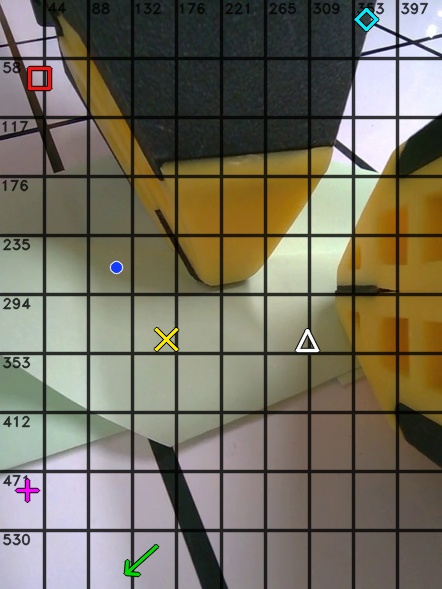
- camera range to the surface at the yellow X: 9 centimeters.
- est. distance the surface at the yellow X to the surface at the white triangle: 3 centimeters.
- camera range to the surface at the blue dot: 10 centimeters.
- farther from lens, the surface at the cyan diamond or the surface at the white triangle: The surface at the white triangle.
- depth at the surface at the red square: 18 centimeters.
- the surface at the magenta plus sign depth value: 7 centimeters.
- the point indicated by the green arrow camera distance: 6 centimeters.
